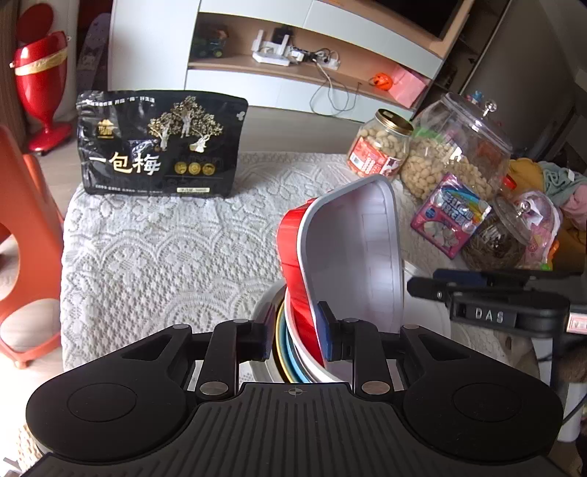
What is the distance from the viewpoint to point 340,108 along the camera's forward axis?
173.2cm

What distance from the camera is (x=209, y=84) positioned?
1.322 metres

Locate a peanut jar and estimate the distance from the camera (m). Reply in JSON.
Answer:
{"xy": [379, 146], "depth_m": 0.521}

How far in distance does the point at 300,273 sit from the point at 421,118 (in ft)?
1.937

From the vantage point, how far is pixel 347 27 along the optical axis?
123.9 centimetres

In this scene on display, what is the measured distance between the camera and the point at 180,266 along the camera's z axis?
0.321 metres

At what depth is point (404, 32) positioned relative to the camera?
4.690 feet

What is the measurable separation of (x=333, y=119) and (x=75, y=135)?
5.371 ft

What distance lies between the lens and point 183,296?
298 millimetres

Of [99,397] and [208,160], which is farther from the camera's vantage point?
[208,160]

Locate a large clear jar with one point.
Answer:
(459,146)

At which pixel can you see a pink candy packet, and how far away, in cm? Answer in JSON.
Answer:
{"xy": [449, 220], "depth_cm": 48.7}

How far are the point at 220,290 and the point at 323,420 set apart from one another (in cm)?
28.7

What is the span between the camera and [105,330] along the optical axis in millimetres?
237

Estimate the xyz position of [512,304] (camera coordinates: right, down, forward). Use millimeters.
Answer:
(128, 37, 121)

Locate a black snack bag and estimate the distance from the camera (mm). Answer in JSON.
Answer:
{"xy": [162, 146], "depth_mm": 316}

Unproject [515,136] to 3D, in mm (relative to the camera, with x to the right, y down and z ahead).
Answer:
(3058, -1459, 2650)

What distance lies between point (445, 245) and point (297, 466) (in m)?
0.561

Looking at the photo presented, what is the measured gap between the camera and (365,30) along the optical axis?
127.5 centimetres

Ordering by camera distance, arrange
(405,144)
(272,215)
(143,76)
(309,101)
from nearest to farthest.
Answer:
(272,215), (405,144), (143,76), (309,101)

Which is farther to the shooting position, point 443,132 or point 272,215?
point 443,132
